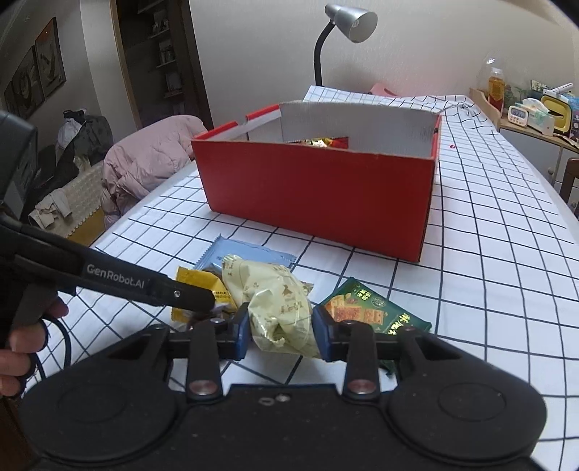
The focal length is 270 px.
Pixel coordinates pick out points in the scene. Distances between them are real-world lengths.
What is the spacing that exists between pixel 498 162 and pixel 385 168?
440 mm

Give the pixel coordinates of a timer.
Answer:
(517,116)

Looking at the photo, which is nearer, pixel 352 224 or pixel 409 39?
pixel 352 224

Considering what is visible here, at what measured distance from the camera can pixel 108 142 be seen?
1588mm

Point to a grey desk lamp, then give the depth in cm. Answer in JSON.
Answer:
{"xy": [347, 21], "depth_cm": 61.0}

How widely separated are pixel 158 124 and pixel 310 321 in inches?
47.89

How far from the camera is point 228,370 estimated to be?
0.608ft

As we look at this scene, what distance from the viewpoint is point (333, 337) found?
9.5 cm

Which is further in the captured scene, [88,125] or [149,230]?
[88,125]

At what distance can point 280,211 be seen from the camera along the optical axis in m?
0.30

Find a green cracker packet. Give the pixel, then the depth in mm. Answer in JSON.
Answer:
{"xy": [372, 307], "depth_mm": 199}

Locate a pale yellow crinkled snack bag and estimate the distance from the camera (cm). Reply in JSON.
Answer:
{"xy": [278, 304], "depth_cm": 13.9}

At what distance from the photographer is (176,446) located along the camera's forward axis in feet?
0.12

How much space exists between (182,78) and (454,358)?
10.171ft

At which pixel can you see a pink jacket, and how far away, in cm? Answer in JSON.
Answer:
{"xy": [152, 155], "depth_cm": 95.6}

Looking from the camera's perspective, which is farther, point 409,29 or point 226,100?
point 226,100

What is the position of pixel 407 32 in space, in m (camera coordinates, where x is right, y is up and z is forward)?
(0.494, 0.859, 0.740)

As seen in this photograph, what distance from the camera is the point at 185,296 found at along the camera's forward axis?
14.4 centimetres

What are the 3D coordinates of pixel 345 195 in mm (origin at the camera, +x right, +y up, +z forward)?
(55, 46, 238)

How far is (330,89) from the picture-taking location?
877 mm

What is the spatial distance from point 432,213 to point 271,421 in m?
0.33

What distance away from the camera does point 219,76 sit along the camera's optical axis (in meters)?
1.13
